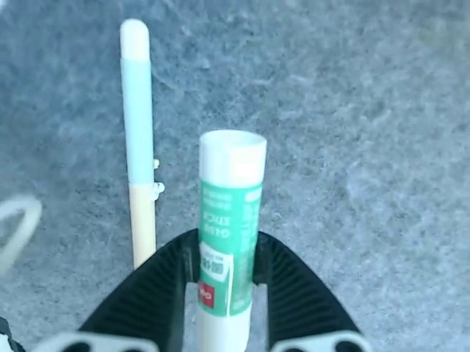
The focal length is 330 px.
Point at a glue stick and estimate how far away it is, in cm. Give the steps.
Location: (229, 213)
Opposite edges: (199, 240), (257, 241)
Size in pixels = sqrt((257 - 199)^2 + (241 - 240)^2) = 58 px
True size: about 2.1 cm
Depth = focal length * true size / size in pixels = 330 * 2.1 / 58 = 11.9 cm
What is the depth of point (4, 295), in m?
0.206
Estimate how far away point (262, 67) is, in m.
0.142
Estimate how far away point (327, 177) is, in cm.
16.4
